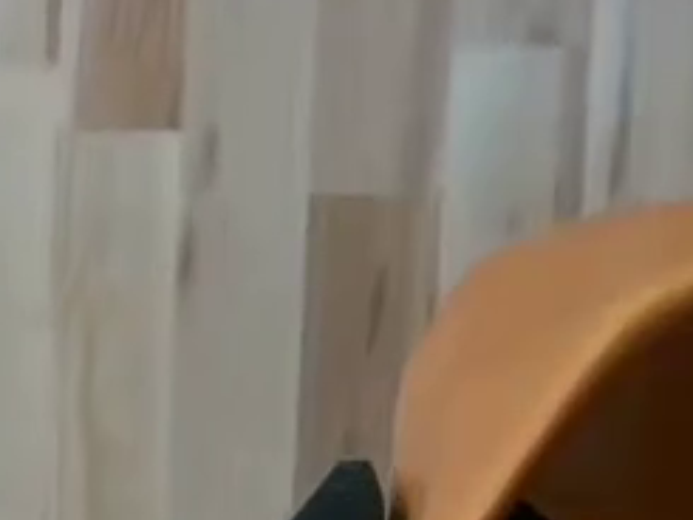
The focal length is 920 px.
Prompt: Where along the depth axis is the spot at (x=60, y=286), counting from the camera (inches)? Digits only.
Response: 12.4

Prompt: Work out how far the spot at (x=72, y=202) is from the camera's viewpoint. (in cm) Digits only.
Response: 31.5

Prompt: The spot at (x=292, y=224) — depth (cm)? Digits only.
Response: 30.6

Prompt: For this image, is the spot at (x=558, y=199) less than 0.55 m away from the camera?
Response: Yes

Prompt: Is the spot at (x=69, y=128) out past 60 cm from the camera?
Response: No

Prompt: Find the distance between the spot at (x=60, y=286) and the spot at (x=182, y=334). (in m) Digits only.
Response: 0.046

